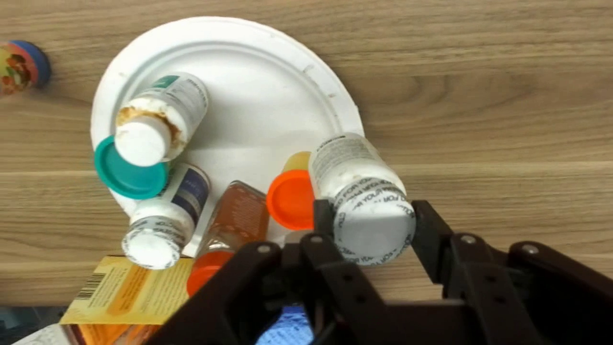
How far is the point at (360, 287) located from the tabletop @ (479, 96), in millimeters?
241 mm
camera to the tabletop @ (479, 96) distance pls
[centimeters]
27.9 cm
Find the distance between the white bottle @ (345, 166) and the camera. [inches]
7.0 in
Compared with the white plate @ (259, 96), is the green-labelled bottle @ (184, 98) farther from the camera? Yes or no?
no
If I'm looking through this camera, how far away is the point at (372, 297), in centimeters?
8.9 cm
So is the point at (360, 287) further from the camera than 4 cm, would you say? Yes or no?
yes
